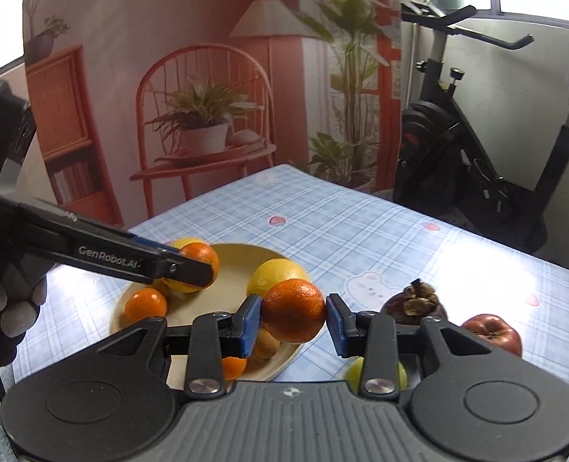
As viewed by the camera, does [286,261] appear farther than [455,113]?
No

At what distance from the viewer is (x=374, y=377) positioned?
0.061 meters

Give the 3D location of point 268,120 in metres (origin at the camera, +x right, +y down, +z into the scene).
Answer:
(-0.051, -0.344, 0.887)

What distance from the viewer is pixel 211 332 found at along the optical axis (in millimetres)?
86

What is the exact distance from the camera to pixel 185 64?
2.363 feet

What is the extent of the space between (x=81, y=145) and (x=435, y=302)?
3.038 feet

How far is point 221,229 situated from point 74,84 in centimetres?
68.6

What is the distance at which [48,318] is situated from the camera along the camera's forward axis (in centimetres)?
27.4

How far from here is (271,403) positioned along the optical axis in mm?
53

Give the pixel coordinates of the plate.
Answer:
(198, 311)

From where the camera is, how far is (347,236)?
38.3 cm

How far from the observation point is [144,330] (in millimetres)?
81

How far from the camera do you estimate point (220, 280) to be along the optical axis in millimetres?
316

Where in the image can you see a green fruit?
[354, 371]

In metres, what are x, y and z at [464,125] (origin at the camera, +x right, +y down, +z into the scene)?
(0.629, -0.369, 0.859)

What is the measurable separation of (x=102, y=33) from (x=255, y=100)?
521 mm

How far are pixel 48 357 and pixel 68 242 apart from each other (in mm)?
233
